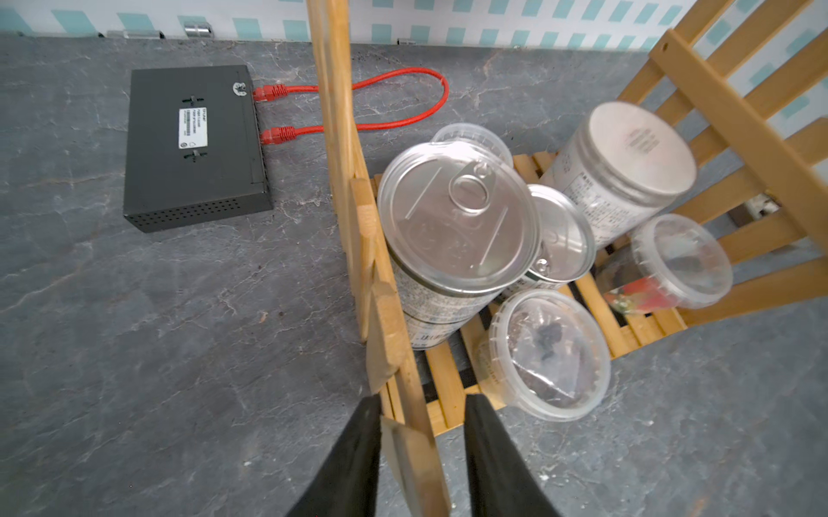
(1) Please work out how wide the white-lidded jar located at (622,169) is.
Solution: 9.1 centimetres
(2) How far is the white-lidded jar located at (622,169) from where the picture was taken?
Solution: 19.3 centimetres
(3) Which object lies further away from the lens, the white-lidded silver canister located at (458,214) or the black box?
Solution: The black box
